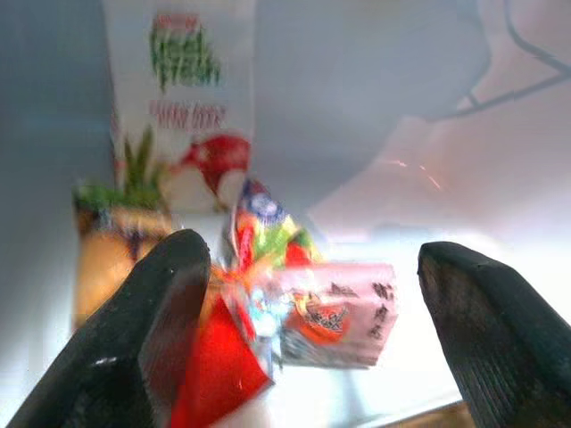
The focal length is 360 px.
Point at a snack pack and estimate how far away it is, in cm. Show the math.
Location: (181, 53)
Edge pixels: (114, 105), (252, 105)
Apparent span = 252 − 114 = 138 px
Real span ≈ 6.5 cm
Depth = focal length × real span ÷ apparent span = 360 × 6.5 ÷ 138 = 17.0 cm
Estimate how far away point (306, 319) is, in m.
0.154
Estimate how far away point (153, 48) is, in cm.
15.6
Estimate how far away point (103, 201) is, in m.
0.152
